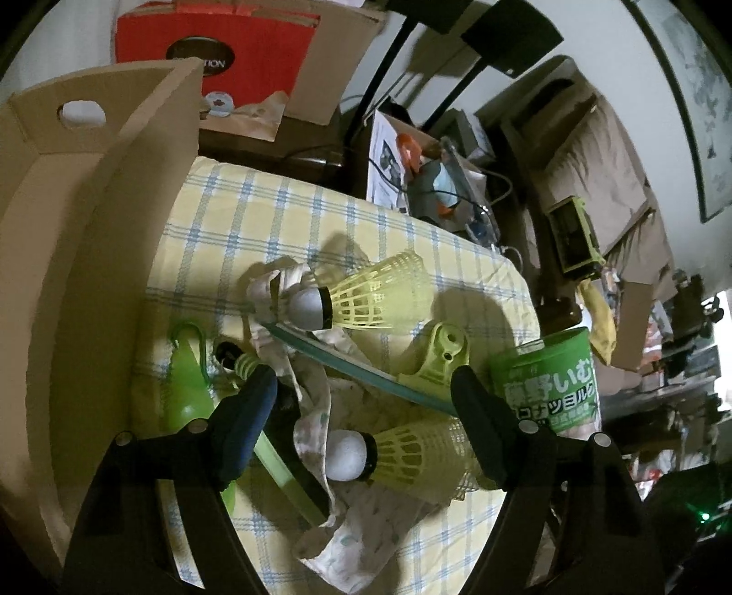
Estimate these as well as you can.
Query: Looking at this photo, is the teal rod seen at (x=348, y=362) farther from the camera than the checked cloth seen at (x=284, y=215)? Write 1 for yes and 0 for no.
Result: 0
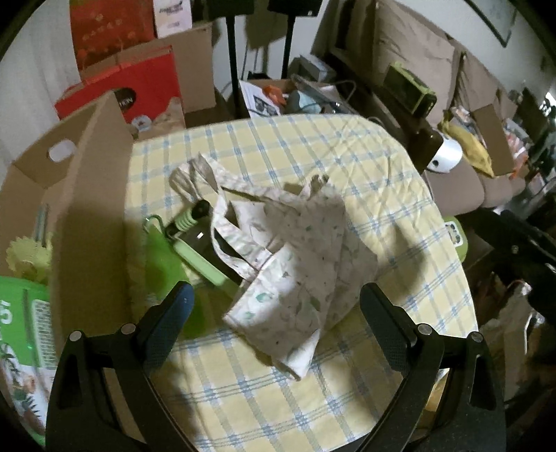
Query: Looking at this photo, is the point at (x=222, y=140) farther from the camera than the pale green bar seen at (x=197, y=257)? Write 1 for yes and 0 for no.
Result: 1
